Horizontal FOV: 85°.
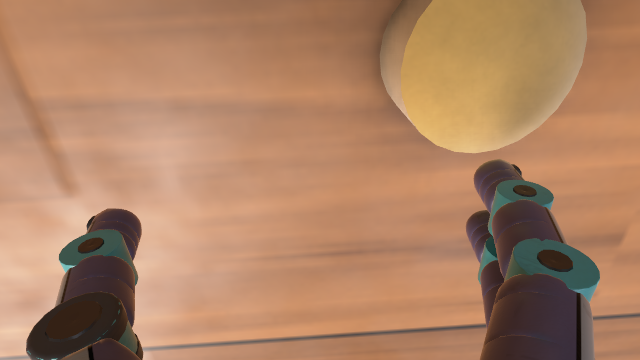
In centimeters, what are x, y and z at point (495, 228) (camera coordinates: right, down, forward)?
(4.5, 1.2, 8.8)

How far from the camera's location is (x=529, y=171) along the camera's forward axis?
0.651 feet

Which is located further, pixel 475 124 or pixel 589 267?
pixel 475 124

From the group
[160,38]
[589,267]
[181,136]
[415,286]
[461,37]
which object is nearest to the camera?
[589,267]

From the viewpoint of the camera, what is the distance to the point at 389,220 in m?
0.21

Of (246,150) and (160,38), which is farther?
(246,150)

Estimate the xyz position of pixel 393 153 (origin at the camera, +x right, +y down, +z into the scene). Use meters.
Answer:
(0.040, -0.014, 0.189)

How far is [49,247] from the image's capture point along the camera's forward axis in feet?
0.69

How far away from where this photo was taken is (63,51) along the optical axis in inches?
6.23

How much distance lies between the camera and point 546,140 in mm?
190

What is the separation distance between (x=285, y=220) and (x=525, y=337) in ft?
0.53

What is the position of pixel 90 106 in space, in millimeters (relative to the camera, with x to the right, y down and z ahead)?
(-113, -36, 170)

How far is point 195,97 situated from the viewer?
17.0 cm

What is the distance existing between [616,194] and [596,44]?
9.6 centimetres

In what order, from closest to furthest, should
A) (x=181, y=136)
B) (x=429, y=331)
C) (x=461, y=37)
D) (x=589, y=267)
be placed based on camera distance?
(x=589, y=267) < (x=461, y=37) < (x=181, y=136) < (x=429, y=331)

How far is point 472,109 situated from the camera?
0.13 meters

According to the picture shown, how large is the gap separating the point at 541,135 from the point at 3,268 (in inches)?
12.87

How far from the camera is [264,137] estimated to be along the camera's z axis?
0.597ft

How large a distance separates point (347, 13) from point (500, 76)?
7.2 cm

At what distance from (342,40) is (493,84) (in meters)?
0.07

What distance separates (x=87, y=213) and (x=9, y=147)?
4.9cm

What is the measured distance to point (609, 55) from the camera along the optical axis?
0.17 metres

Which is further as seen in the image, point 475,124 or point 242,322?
point 242,322
